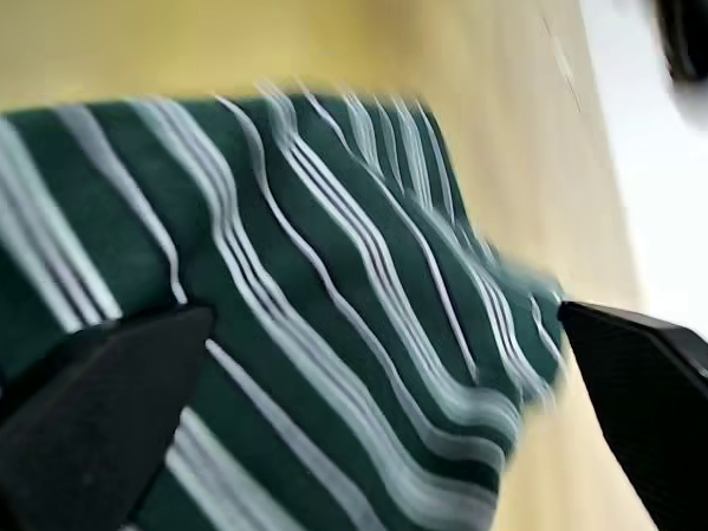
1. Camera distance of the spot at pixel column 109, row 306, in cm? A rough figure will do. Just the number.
11
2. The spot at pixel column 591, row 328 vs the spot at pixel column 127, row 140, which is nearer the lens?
spot at pixel column 591, row 328
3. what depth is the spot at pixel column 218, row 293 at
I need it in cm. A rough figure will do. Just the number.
13
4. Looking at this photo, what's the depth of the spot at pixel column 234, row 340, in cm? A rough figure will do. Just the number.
13
